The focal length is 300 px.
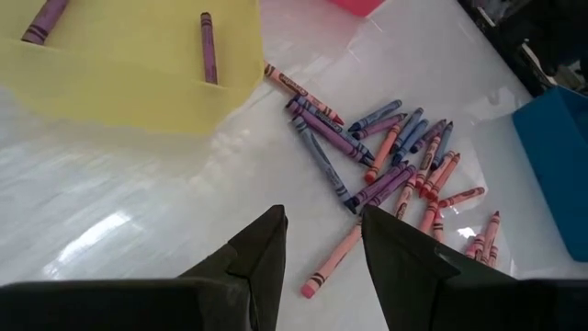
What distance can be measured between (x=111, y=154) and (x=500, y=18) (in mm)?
691

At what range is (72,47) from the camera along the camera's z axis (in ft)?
0.595

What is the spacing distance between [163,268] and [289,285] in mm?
79

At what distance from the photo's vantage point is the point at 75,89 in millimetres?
139

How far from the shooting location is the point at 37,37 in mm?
169

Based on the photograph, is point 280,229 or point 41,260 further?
point 41,260

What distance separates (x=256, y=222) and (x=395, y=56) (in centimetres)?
36.3

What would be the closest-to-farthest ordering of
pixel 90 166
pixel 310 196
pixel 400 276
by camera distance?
pixel 400 276 < pixel 90 166 < pixel 310 196

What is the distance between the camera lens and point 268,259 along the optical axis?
0.075 m

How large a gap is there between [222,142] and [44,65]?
10.6cm

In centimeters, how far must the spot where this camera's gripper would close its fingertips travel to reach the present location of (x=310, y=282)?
10.5

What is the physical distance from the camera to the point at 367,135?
29.0cm

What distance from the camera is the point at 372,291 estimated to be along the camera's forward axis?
226 mm

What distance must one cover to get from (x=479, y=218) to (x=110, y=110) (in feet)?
1.222

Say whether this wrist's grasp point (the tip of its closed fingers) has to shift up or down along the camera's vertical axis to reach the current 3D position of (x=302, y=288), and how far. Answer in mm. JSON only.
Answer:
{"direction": "down", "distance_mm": 60}

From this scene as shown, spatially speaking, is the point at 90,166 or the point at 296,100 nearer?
the point at 90,166

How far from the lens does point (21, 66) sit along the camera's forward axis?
122 millimetres

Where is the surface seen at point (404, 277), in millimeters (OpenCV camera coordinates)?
(27, 27, 73)

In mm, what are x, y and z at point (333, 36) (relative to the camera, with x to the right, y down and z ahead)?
(42, -148, 332)

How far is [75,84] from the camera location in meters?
0.135

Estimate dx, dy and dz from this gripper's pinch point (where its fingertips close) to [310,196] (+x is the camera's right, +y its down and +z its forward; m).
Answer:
(0.001, 0.002, 0.122)

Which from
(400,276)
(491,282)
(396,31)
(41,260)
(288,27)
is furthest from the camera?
(396,31)

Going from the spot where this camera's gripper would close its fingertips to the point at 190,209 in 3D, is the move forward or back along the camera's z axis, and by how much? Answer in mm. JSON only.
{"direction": "forward", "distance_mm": 72}

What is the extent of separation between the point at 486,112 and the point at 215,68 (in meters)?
0.430

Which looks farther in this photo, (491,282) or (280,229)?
(280,229)

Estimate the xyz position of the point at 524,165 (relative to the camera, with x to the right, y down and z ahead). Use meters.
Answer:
(0.355, -0.006, 0.458)

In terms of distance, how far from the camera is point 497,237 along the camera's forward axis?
0.346 metres
